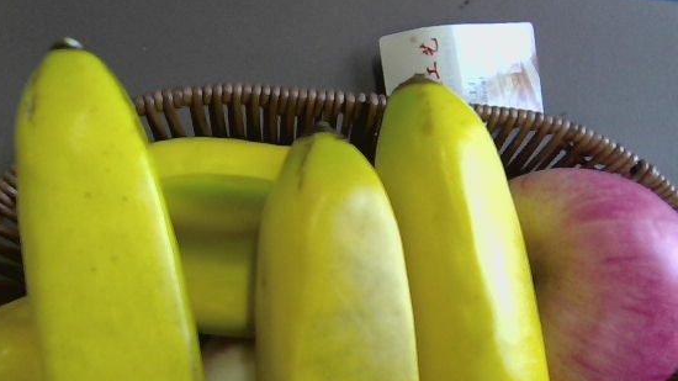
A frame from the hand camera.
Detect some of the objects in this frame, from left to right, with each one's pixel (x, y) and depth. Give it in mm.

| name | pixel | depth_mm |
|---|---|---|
| yellow banana | [183, 157] | 181 |
| yellow banana | [215, 217] | 162 |
| white paper tag | [496, 64] | 242 |

